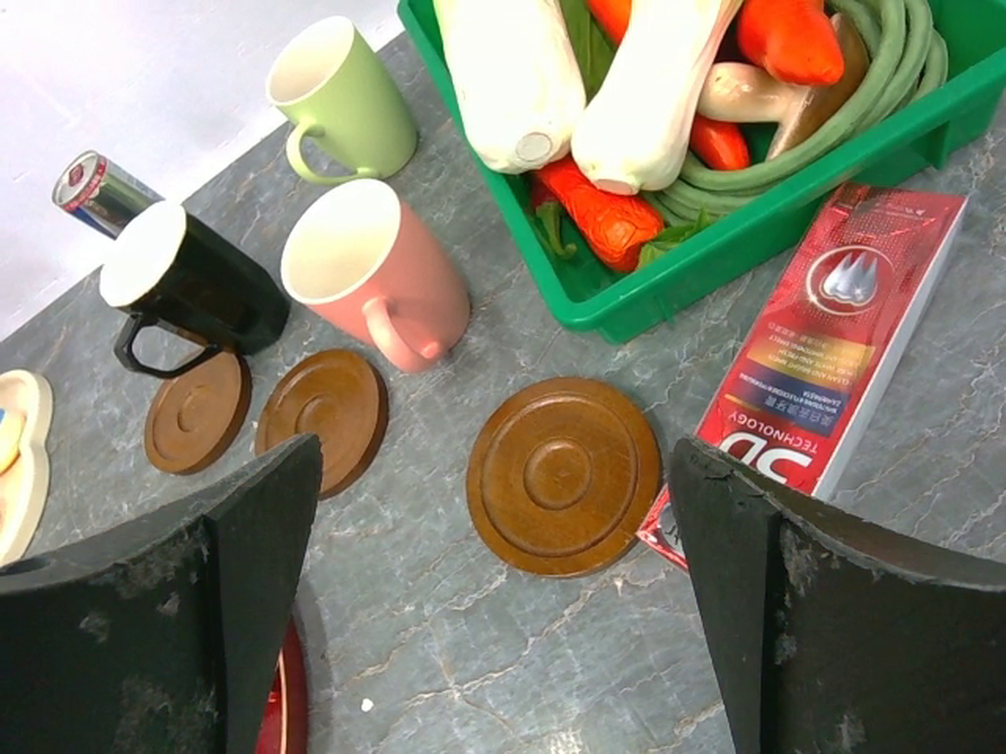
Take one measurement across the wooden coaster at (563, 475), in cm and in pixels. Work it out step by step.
Physical size ≈ 10.9 cm
Edges: (516, 568), (608, 383)
Apparent size = √((608 - 516)² + (568 - 383)²) = 207 px
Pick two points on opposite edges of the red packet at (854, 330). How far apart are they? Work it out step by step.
Physical size ≈ 5.9 cm
Edges: (774, 289), (901, 354)
Apparent size = √((901 - 774)² + (354 - 289)²) = 143 px
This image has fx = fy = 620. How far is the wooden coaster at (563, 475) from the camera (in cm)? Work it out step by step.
Depth = focal length × physical size / apparent size = 620 × 10.9 / 207 = 32.6 cm
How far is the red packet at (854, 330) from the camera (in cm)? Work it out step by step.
Depth = focal length × physical size / apparent size = 620 × 5.9 / 143 = 25.6 cm
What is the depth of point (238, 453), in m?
0.465
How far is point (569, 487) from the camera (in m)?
0.326
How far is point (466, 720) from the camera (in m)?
0.310
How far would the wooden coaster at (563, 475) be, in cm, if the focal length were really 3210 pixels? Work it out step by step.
Depth = focal length × physical size / apparent size = 3210 × 10.9 / 207 = 169.0 cm
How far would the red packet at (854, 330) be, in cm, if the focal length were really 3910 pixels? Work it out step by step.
Depth = focal length × physical size / apparent size = 3910 × 5.9 / 143 = 161.3 cm
